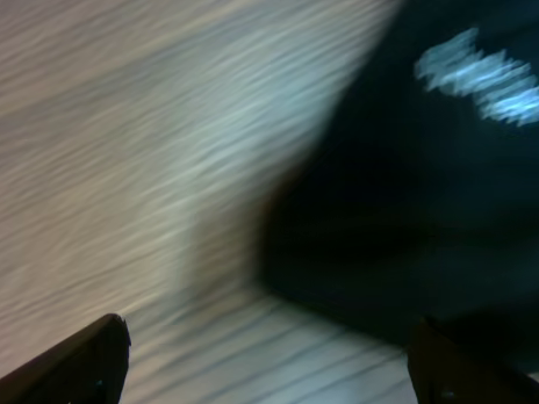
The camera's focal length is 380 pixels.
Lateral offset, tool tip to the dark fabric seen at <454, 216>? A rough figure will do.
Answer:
right by 7 centimeters
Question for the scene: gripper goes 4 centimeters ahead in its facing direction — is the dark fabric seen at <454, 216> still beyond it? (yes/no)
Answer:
yes
